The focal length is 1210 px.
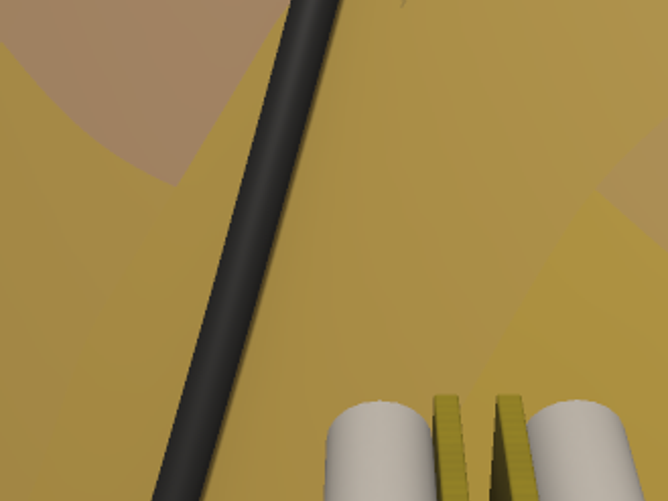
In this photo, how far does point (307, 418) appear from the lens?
0.534 ft

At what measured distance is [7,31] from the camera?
192mm

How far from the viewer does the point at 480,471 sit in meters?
0.15

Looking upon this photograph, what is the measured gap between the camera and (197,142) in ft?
0.57

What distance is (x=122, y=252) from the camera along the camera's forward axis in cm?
17.8

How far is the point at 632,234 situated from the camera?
0.15m
